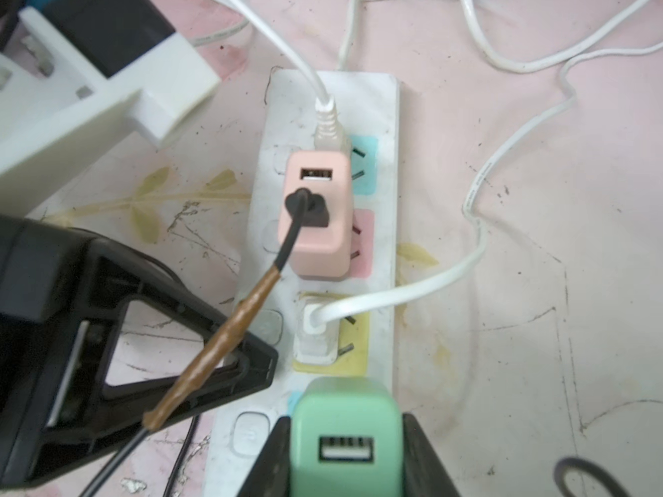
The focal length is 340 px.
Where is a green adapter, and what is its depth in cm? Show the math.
Pixel: (344, 466)
Edges: (290, 461), (402, 461)
Span in pixels = 402 − 290 = 112 px
True span ≈ 2.5 cm
Distance = focal length × true span / span in pixels = 340 × 2.5 / 112 = 7.6 cm
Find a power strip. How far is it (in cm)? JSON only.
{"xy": [380, 104], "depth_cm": 19.4}
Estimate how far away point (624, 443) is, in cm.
16.5
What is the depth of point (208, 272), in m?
0.197
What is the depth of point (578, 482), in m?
0.160
